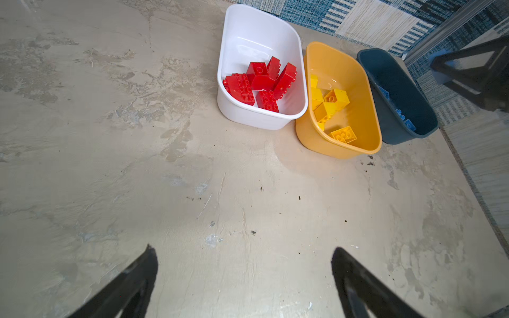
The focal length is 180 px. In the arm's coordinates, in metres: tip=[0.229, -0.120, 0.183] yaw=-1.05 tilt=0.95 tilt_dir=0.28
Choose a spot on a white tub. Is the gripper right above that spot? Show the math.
White tub: pixel (258, 36)
Going straight down, the gripper lands at: (202, 249)
Error right in the image ≈ 0.088 m
Error up in the image ≈ 0.412 m
Image right, in the arm's axes = (cos(yaw), sin(yaw)) = (cos(-1.05), sin(-1.05)) = (0.498, -0.867)
Image up, in the arm's axes = (-sin(yaw), cos(yaw)) = (0.867, 0.498)
Move = error right × image right + error up × image up = 0.088 × (0.498, -0.867) + 0.412 × (0.867, 0.498) = (0.401, 0.129) m
Goal = tip + move = (0.229, -0.120) + (0.401, 0.129) = (0.630, 0.009) m
Length of the move = √(0.401² + 0.129²) = 0.421 m
Lined up (within 0.02 m)? 0.421 ≥ 0.02, so no
